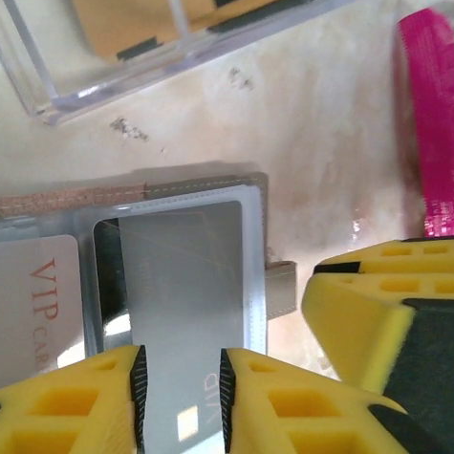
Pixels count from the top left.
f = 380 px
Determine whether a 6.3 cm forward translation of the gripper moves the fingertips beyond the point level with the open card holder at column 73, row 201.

Yes.

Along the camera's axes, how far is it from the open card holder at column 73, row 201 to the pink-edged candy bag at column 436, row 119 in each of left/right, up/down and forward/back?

17.8 cm to the right / 5.5 cm up / 10.7 cm forward.

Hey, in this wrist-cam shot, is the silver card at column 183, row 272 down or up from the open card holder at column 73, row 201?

Down.

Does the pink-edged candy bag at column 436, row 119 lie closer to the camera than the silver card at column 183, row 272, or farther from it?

Farther.

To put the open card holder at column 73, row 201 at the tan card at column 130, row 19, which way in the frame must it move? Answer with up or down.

Up.

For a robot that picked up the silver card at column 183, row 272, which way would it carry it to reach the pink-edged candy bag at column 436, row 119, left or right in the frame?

Right.

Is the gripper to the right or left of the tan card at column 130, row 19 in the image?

Right.

